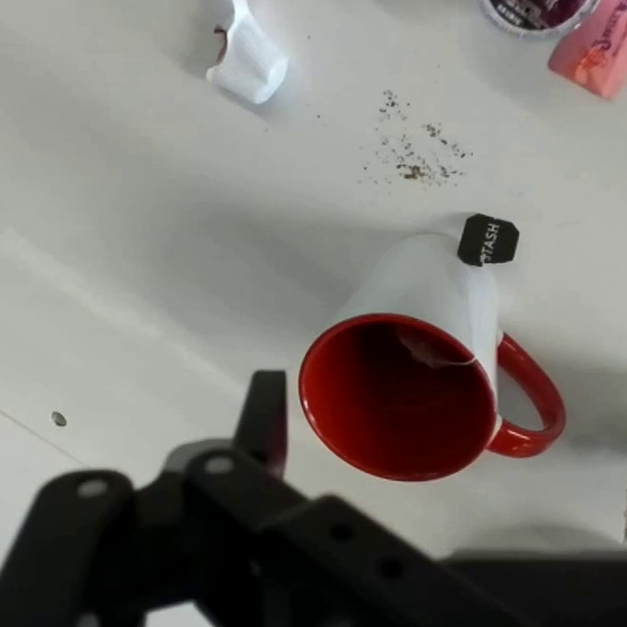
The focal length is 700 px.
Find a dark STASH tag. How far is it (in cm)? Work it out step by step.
Location: (487, 239)
Edges: (461, 236), (516, 249)
Size in the image = √((516 - 461)² + (249 - 236)²) = 57 px
Physical size ≈ 3.0 cm
Distance = focal length · physical size / size in the image = 700 · 3.0 / 57 = 36.8 cm
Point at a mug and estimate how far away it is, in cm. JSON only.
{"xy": [382, 416], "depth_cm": 34.6}
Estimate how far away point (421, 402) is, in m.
0.350
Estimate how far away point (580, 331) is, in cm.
38.1
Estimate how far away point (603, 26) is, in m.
0.299
